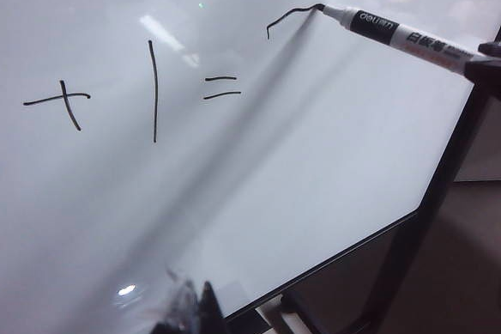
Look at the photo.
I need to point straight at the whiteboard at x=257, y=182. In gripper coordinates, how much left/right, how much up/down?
right by 2.9 cm / down by 12.2 cm
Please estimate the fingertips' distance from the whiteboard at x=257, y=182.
approx. 25.5 cm
